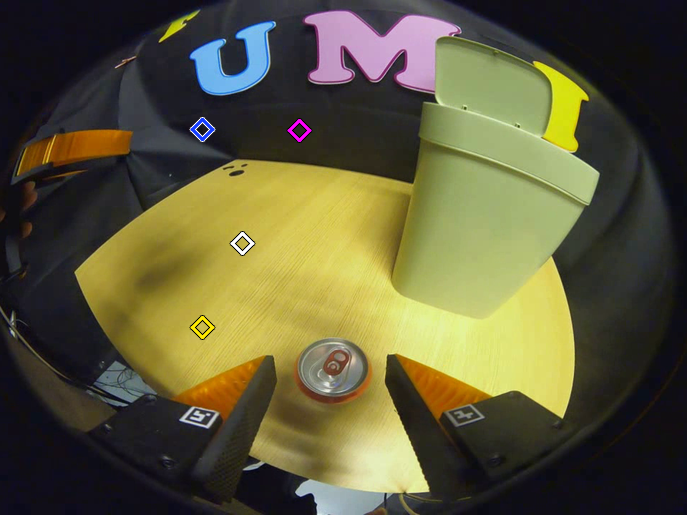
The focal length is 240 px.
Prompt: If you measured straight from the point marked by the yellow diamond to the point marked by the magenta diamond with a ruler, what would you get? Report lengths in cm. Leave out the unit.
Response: 61.6

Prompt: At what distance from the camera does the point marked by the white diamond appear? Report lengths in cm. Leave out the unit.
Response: 38.9

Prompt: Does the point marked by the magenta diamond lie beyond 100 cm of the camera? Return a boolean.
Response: false

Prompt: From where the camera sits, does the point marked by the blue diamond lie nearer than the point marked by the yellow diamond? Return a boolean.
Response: false

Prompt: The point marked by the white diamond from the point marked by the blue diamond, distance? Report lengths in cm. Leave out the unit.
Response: 67.9

